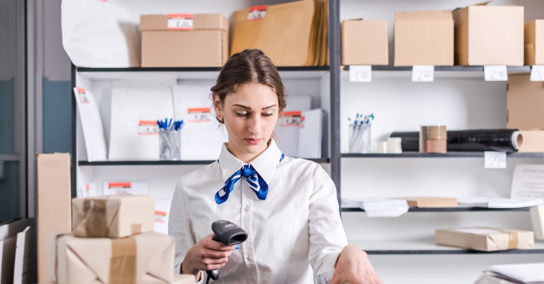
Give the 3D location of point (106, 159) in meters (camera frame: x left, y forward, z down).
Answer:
(0.82, 2.68, 0.08)

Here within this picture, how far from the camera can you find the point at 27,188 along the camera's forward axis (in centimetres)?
271

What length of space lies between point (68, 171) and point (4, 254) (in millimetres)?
435

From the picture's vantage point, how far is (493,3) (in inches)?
112

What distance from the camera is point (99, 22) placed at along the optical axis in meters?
2.53

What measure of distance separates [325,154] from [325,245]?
3.82 feet

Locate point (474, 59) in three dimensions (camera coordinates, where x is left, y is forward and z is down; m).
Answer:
(-0.94, 2.50, -0.38)

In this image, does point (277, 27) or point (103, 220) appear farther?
point (277, 27)

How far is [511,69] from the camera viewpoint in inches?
100

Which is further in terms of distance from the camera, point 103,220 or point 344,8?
point 344,8

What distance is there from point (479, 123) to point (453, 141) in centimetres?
35

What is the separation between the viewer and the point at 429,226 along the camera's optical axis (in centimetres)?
282

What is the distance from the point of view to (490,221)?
283 cm

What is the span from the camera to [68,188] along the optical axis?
2287 mm

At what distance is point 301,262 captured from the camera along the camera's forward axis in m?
1.56

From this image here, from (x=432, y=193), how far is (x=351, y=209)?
564 mm

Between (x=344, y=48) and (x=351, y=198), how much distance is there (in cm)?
73

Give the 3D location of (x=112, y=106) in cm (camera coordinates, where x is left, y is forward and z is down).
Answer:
(80, 270, -18)

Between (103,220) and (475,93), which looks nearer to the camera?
(103,220)

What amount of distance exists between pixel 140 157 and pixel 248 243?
1290 millimetres

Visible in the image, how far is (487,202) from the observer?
2.53 metres
